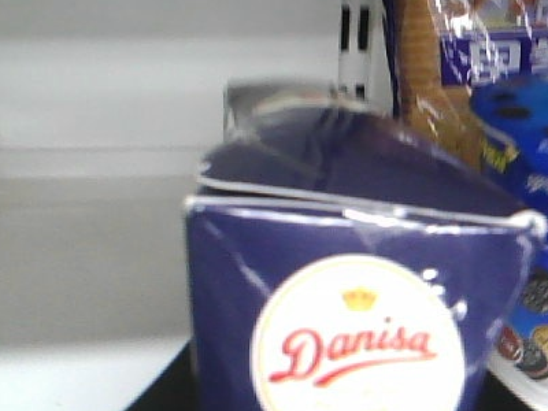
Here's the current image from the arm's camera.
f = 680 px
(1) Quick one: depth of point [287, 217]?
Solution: approximately 6.9cm
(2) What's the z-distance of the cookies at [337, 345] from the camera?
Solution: approximately 6.9cm
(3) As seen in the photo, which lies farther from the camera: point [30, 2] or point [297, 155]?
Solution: point [30, 2]
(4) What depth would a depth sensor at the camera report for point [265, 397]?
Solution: approximately 7.1cm
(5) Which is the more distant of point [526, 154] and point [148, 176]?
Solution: point [148, 176]
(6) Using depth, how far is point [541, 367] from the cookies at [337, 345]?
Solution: approximately 20.1cm
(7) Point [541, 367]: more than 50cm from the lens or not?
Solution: no
